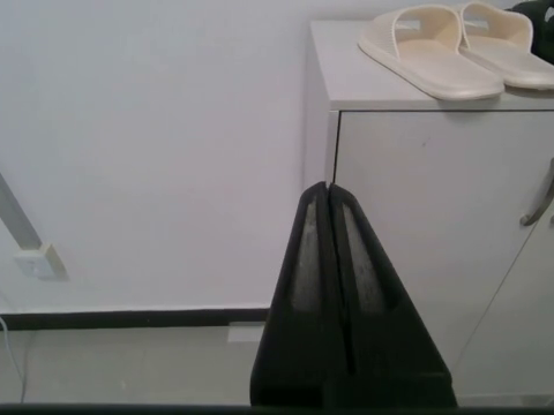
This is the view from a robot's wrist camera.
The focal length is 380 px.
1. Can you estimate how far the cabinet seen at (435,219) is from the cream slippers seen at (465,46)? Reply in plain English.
About 16 centimetres apart.
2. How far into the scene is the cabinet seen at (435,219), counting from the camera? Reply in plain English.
Around 36 centimetres.
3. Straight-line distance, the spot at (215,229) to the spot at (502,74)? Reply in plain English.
About 52 centimetres, straight-line.
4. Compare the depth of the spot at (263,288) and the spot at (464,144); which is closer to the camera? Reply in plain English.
The spot at (464,144) is closer.
